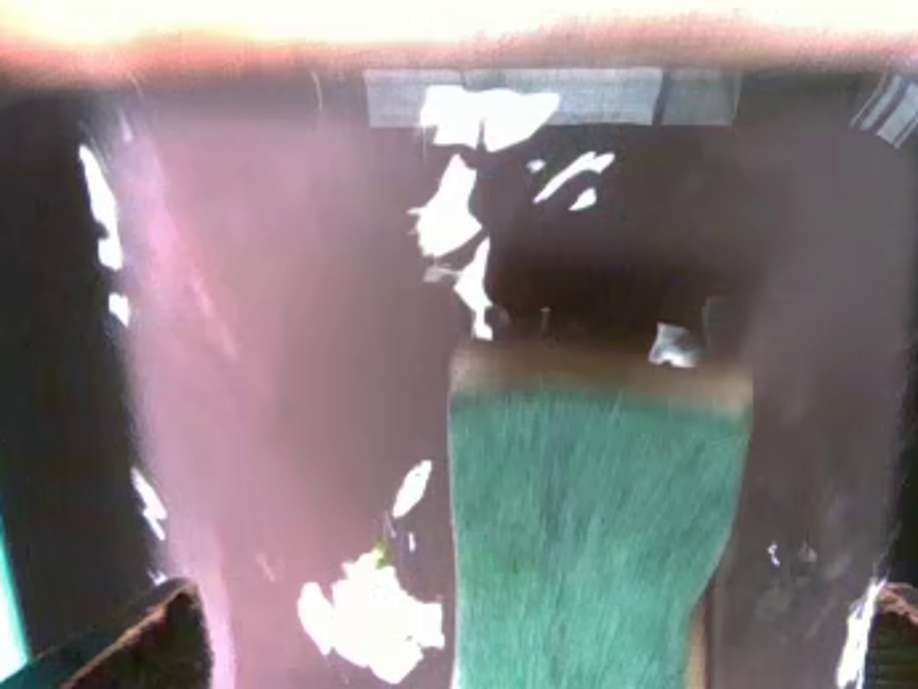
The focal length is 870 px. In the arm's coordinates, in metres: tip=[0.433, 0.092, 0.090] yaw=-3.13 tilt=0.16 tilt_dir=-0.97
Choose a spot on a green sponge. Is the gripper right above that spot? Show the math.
Green sponge: at (597, 437)
Going straight down, the gripper lands at: (565, 401)
Offset right in the image ≈ 0.006 m
Offset up in the image ≈ -0.006 m
Image right, in the arm's axes = (cos(yaw), sin(yaw)) = (cos(-3.13), sin(-3.13)) = (-1.000, -0.012)
Image up, in the arm's axes = (-sin(yaw), cos(yaw)) = (0.012, -1.000)
Move = offset right × image right + offset up × image up = 0.006 × (-1.000, -0.012) + (-0.006) × (0.012, -1.000) = (-0.006, 0.006) m
Target = tip + move = (0.433, 0.092) + (-0.006, 0.006) = (0.427, 0.098) m
Length of the move = √((-0.006)² + 0.006²) = 0.008 m
Lined up (within 0.02 m)? 0.008 < 0.02, so yes
